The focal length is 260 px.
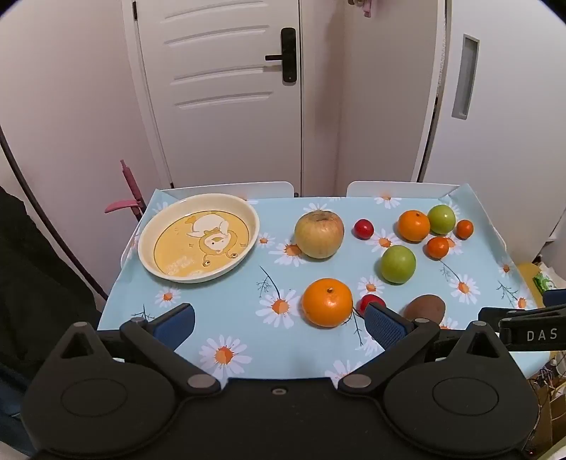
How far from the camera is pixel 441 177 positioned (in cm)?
55.8

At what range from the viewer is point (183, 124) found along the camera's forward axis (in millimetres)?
1223

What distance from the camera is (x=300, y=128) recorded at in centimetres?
126.4

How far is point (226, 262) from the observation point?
15.60 inches

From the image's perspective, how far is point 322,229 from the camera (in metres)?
0.363

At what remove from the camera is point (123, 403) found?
0.045 m

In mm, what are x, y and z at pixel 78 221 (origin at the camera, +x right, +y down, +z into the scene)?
(-732, -86, 751)

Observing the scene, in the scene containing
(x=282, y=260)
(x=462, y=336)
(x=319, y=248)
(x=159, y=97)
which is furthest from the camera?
(x=159, y=97)

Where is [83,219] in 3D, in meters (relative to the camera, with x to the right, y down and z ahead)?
(-0.730, -0.096, 0.778)

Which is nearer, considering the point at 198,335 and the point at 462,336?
the point at 462,336

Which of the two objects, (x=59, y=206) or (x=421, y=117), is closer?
(x=421, y=117)

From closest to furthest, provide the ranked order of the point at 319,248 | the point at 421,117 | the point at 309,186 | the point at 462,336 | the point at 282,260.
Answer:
the point at 462,336 → the point at 319,248 → the point at 282,260 → the point at 421,117 → the point at 309,186

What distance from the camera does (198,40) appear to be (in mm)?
916

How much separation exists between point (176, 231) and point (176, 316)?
0.362 meters

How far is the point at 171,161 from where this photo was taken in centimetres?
137.3

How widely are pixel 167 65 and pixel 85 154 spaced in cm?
60.8

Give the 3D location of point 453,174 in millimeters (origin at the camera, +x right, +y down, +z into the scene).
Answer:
(441, -178, 548)

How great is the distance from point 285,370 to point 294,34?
1256 mm

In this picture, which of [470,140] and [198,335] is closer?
[198,335]

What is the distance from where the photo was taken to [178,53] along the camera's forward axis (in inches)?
37.40

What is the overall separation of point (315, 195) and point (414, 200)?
1087 mm

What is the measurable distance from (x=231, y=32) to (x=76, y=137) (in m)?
0.804

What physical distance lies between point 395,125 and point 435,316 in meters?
0.542
